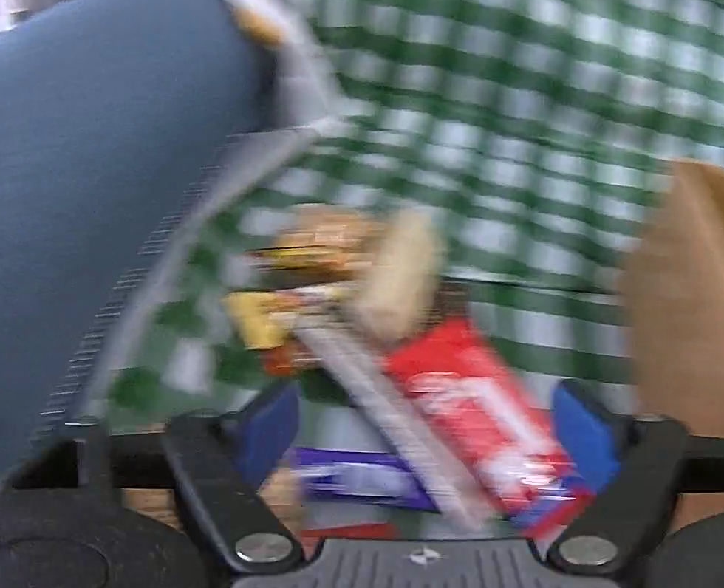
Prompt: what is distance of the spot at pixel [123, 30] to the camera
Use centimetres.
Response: 33.1 centimetres

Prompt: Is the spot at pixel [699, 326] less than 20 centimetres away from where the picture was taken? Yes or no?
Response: no

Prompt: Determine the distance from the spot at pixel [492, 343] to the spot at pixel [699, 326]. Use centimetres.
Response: 14.8 centimetres

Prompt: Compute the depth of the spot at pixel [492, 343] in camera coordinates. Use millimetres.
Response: 383 millimetres

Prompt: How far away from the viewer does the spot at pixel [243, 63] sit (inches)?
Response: 17.2 inches

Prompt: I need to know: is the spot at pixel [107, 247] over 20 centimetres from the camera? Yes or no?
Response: yes

